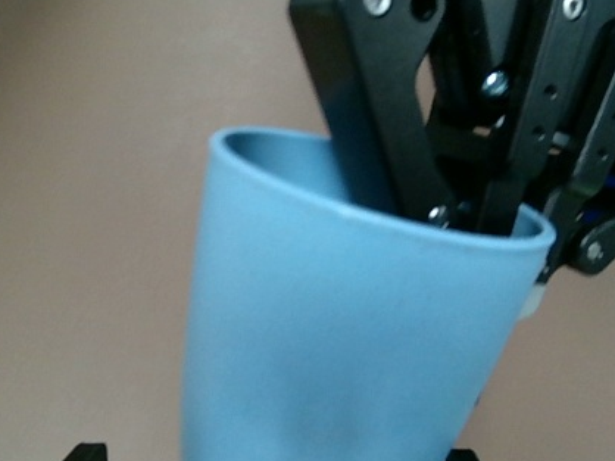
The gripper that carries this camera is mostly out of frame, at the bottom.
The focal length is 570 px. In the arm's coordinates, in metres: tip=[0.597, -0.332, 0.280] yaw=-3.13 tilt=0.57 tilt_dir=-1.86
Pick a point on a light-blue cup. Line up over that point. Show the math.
Light-blue cup: pixel (349, 326)
Spot straight below the gripper: (277, 456)
Offset right in the image ≈ 0.008 m
Offset up in the image ≈ 0.020 m
Image right, in the arm's axes = (cos(yaw), sin(yaw)) = (cos(-3.13), sin(-3.13)) = (-1.000, -0.012)
Image up, in the arm's axes = (-sin(yaw), cos(yaw)) = (0.012, -1.000)
Move = offset right × image right + offset up × image up = 0.008 × (-1.000, -0.012) + 0.020 × (0.012, -1.000) = (-0.008, -0.020) m
Target = tip + move = (0.597, -0.332) + (-0.008, -0.020) = (0.589, -0.352) m
Length of the move = √((-0.008)² + (-0.020)²) = 0.022 m
Lined up already (within 0.02 m)? 0.022 ≥ 0.02, so no
